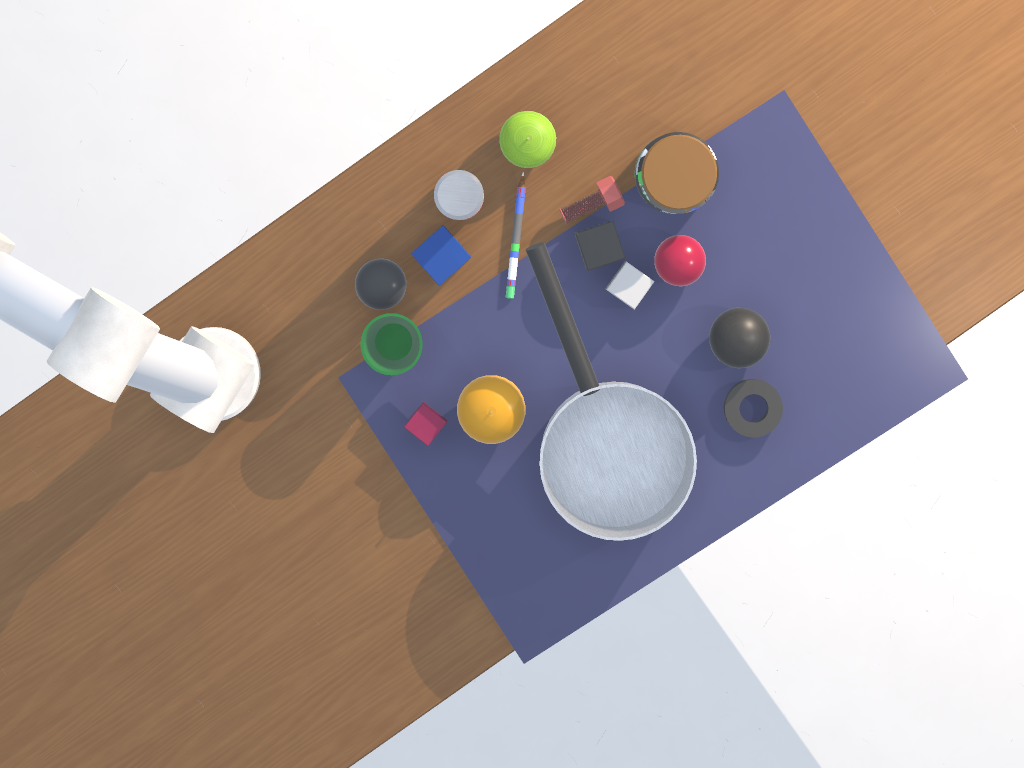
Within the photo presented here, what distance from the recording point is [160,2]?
3921mm

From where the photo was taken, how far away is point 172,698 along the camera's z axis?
3.316m

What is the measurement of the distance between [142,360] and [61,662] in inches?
20.18

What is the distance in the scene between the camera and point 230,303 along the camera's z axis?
129.65 inches

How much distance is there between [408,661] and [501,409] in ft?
1.025

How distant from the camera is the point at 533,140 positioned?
10.594ft

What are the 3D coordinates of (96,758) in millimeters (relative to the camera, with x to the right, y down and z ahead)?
(-464, 418, 3318)

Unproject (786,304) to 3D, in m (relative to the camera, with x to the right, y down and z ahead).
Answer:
(0.305, -0.088, 3.295)

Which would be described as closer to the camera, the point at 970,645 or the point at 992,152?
the point at 992,152

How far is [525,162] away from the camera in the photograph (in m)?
3.241

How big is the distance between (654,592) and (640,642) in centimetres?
7.0

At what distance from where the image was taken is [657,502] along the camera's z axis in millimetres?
3301

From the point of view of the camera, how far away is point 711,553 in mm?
3965

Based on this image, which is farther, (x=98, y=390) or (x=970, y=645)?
(x=970, y=645)

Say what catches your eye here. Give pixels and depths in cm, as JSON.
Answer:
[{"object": "ball", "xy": [739, 337], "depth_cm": 323.0}, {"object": "bolt", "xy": [597, 199], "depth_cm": 326.5}]

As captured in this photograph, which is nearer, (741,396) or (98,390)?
(98,390)

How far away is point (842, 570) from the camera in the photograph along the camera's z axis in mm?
3968

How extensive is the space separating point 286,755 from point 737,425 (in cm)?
62.4
